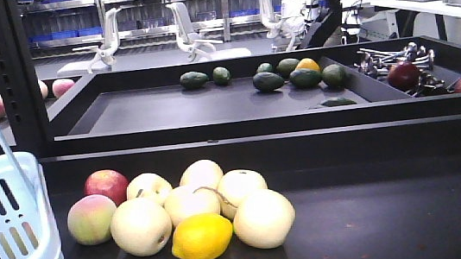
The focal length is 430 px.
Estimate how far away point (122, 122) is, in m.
1.220
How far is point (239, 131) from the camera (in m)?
0.896
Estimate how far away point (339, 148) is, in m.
0.793
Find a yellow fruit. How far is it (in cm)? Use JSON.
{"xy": [201, 236], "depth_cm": 55.9}
